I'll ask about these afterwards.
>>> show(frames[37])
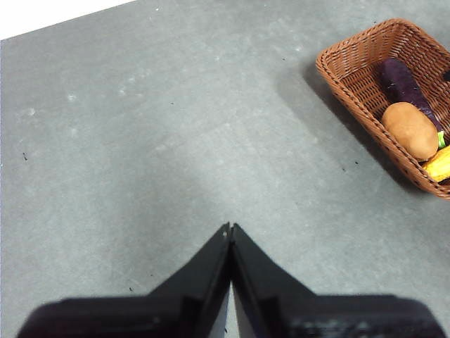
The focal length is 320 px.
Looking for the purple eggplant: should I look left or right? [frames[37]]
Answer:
right
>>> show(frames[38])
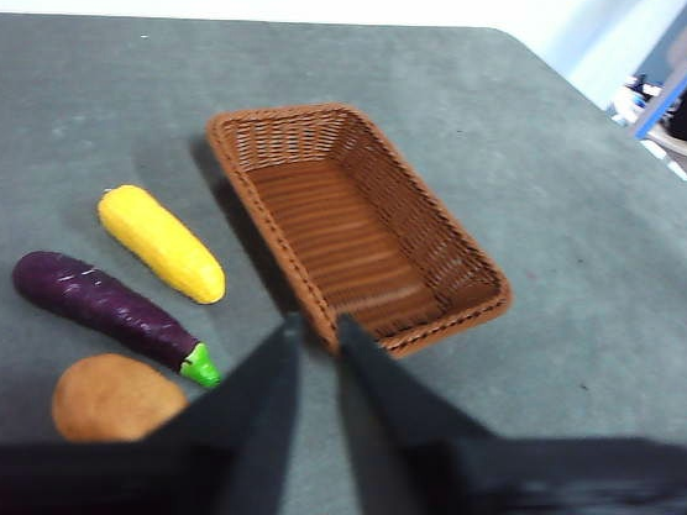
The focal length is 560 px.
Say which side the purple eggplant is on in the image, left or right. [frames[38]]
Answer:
left
